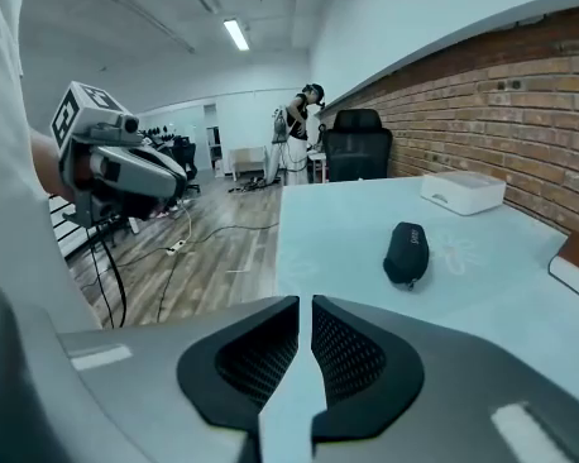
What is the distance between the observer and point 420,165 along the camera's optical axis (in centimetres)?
98.9

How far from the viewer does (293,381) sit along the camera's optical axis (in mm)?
187

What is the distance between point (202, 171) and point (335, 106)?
13.106ft

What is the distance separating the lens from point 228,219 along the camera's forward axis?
8.298 feet

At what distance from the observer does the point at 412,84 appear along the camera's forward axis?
0.842 m

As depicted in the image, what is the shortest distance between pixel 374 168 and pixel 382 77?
0.828 meters

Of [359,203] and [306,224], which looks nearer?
[306,224]

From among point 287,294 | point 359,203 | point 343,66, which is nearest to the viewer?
point 287,294

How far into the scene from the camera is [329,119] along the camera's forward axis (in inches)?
118.83

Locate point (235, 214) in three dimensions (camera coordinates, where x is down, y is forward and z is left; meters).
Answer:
(-0.234, 2.675, 0.765)

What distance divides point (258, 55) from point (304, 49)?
119.4cm

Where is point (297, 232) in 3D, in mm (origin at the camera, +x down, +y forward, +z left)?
(2, 474, -20)

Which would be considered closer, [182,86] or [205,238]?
[205,238]

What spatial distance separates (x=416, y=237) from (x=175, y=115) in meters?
5.942

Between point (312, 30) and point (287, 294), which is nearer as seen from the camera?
point (287, 294)

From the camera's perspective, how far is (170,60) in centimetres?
340.5

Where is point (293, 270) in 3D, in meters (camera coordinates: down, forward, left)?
(0.071, 0.352, -0.008)

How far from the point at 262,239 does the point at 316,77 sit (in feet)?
12.040

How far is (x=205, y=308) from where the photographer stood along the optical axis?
1.221 m

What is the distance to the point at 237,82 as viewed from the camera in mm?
3966

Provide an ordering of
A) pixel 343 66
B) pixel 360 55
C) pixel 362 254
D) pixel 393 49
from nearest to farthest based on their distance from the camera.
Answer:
pixel 362 254, pixel 393 49, pixel 360 55, pixel 343 66

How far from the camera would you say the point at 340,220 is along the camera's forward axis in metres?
0.502

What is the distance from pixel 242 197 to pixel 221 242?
154.5 centimetres
